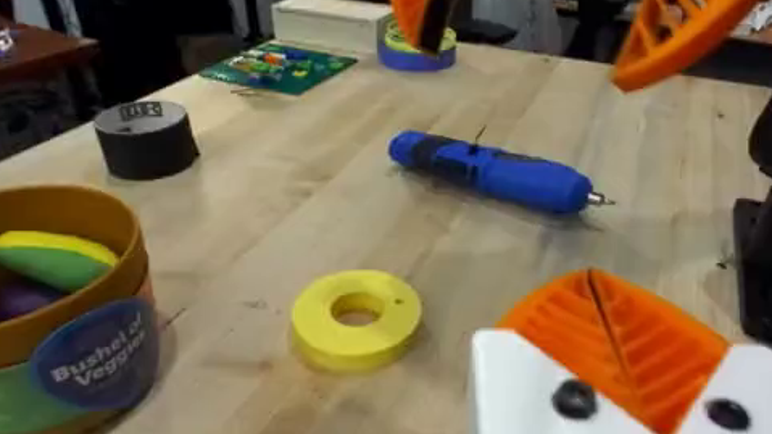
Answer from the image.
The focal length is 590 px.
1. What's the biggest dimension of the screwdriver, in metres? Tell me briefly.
About 0.227 m.
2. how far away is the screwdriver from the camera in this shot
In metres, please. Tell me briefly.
Somewhere near 0.545 m.
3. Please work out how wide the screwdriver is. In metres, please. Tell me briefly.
Somewhere near 0.045 m.
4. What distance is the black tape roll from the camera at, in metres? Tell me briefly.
Maybe 0.552 m.
